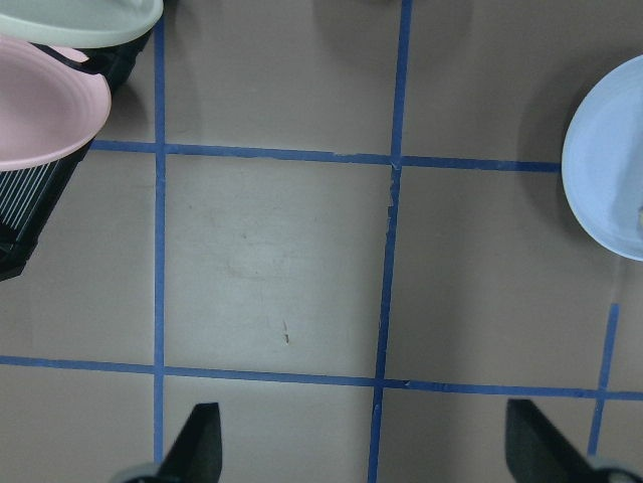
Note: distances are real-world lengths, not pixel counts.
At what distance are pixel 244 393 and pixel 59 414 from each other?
8.36 inches

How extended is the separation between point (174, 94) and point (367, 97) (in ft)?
0.634

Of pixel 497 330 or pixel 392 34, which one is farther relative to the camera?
pixel 497 330

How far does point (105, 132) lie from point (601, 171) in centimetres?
50.3

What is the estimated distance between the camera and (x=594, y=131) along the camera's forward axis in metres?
0.462

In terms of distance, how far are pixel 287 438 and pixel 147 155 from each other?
0.342m

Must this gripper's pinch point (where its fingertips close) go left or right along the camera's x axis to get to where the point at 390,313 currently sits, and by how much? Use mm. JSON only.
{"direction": "right", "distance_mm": 58}

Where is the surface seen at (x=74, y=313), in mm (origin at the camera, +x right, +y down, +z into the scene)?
(-271, 76, 505)

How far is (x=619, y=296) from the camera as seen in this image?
49.0 cm

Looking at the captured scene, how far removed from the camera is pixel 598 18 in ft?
1.468

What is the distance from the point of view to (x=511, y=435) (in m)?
0.142

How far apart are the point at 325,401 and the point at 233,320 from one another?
0.135 meters

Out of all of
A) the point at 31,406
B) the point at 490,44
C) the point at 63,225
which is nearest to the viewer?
the point at 490,44

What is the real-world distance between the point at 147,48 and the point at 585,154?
44.8 centimetres

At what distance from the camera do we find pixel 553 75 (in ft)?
1.500

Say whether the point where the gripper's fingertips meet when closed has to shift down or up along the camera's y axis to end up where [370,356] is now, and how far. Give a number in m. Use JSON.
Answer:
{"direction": "down", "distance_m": 0.065}

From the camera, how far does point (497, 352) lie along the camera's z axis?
502 mm

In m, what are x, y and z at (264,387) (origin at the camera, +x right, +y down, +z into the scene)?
(-0.066, 0.159, 0.514)

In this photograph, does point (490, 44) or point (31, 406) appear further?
point (31, 406)

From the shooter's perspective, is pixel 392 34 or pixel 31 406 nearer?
pixel 392 34

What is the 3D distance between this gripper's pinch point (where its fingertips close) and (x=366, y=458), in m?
0.410

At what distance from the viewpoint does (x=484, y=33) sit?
17.79 inches

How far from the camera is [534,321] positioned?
49.6 cm

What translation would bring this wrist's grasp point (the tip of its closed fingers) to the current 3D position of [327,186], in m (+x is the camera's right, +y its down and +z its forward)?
(-0.010, -0.116, 0.318)

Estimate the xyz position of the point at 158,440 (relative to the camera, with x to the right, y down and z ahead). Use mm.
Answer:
(-188, 223, 527)

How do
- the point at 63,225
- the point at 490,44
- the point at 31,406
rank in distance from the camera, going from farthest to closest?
the point at 31,406
the point at 63,225
the point at 490,44

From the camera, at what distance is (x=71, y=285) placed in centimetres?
50.0
